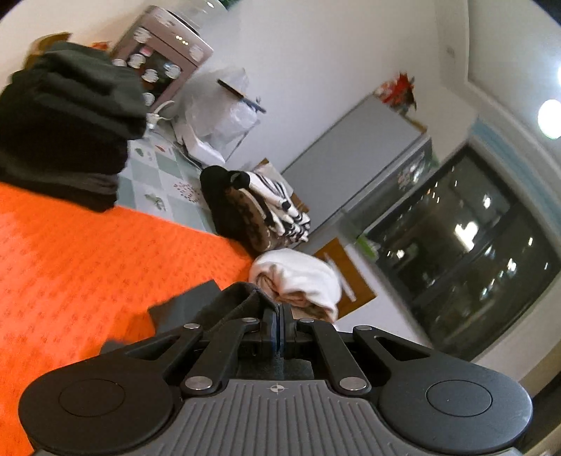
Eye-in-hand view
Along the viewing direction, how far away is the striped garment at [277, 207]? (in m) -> Close to 0.679 m.
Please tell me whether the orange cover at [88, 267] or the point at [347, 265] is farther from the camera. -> The point at [347, 265] is further.
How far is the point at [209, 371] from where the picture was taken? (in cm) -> About 6.6 cm from the camera.
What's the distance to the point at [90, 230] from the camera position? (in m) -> The depth is 0.337 m.
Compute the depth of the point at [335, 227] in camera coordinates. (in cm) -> It's roughly 161.3 cm from the lens.
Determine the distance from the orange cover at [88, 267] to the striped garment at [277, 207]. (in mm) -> ~481 mm
